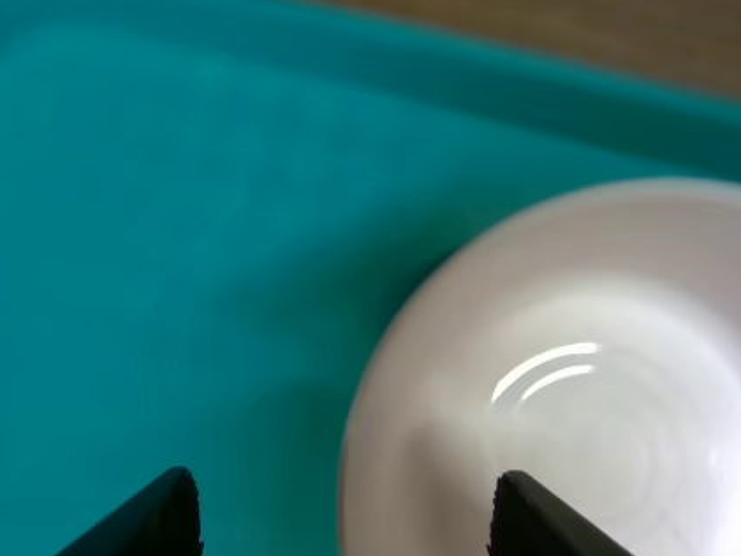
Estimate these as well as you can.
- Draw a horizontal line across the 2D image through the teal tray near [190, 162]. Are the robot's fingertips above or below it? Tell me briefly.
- The robot's fingertips appear below the teal tray near [190, 162] in the 2D image.
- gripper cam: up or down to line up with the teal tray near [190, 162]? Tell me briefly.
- The answer is up.
